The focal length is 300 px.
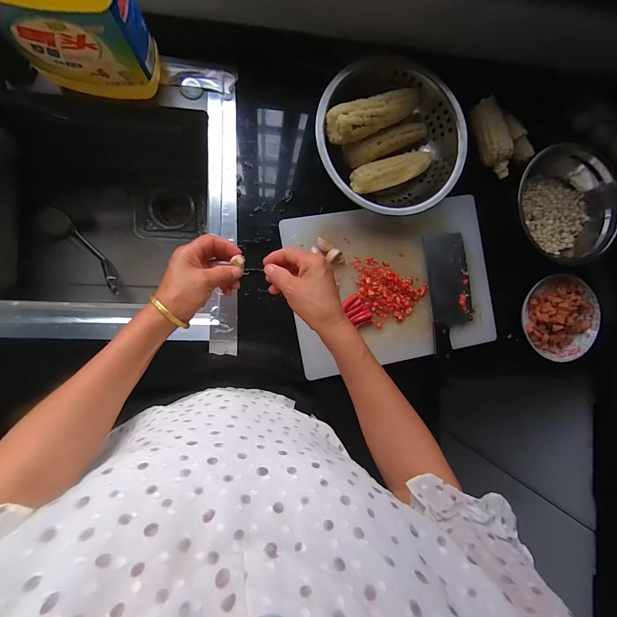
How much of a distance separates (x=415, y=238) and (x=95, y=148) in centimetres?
68.4

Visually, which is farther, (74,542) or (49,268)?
(49,268)

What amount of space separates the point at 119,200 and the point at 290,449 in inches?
29.50

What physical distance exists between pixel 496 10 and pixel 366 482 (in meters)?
1.11

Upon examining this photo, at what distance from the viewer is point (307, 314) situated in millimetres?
344

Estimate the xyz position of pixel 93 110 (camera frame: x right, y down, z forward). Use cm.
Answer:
(-41.8, -38.5, 59.1)

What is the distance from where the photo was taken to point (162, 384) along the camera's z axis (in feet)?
2.06

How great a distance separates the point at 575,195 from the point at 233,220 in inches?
27.81

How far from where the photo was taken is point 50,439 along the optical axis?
0.28 metres

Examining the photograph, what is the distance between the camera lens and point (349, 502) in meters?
0.20

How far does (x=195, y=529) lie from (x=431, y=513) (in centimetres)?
20.0

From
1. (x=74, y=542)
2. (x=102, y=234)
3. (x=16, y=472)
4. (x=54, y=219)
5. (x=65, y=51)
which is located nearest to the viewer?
(x=74, y=542)

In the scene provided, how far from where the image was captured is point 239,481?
190mm

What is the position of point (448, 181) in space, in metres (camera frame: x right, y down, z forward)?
(0.249, -0.227, 0.542)

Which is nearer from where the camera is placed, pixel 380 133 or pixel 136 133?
pixel 380 133

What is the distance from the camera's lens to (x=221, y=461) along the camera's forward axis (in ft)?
0.67

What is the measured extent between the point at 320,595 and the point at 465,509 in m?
0.19

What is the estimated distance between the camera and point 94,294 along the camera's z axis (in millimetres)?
726

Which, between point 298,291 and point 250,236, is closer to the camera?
point 298,291

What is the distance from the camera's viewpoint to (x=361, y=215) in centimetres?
56.2

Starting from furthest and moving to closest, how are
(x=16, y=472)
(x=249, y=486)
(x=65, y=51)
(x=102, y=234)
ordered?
(x=102, y=234) → (x=65, y=51) → (x=16, y=472) → (x=249, y=486)

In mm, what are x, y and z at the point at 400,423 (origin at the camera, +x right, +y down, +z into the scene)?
(102, 128, 339)

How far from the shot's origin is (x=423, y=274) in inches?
23.11
